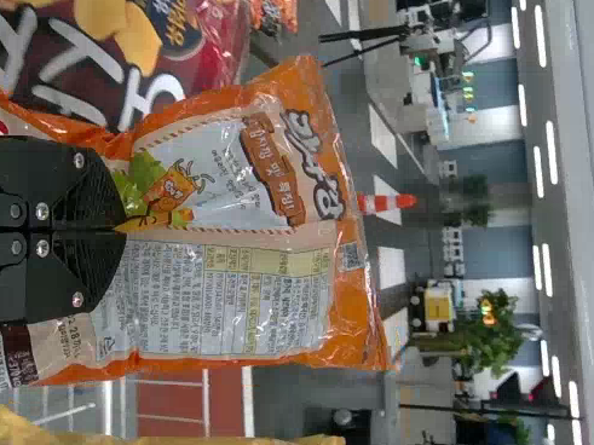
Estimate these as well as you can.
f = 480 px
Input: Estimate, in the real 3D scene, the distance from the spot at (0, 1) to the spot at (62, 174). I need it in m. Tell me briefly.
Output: Roughly 0.170 m in a straight line.
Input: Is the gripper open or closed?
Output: The gripper's jaws look closed, pinching the bag.
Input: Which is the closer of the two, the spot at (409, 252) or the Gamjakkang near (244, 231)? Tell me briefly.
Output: Closer: the Gamjakkang near (244, 231)
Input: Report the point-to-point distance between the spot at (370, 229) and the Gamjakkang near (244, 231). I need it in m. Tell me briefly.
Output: I'd say 4.906 m.
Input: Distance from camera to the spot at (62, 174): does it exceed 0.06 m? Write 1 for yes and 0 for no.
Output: 1
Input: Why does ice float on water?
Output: Ice is less dense than liquid water because its molecules are spaced farther apart in a crystal structure.
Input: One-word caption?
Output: Snacks
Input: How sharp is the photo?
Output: It is somewhat soft and grainy, with small print that is hard to read.
